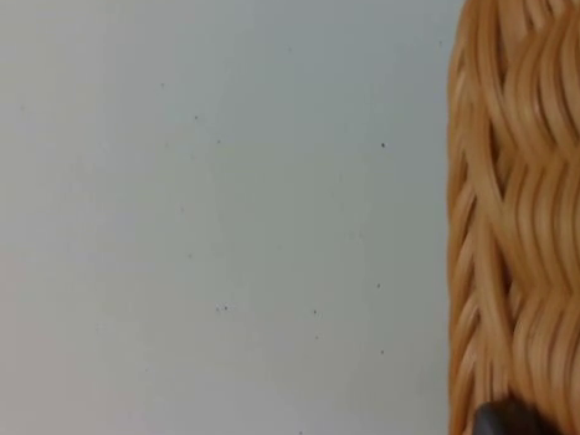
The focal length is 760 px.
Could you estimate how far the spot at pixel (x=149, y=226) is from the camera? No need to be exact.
24 cm

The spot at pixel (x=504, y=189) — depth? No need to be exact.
12 cm

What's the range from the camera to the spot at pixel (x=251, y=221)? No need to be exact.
26 cm

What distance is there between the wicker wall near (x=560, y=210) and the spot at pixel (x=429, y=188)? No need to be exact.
18 cm

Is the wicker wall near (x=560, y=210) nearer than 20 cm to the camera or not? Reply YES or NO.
YES

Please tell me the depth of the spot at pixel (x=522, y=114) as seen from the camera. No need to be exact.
11 cm

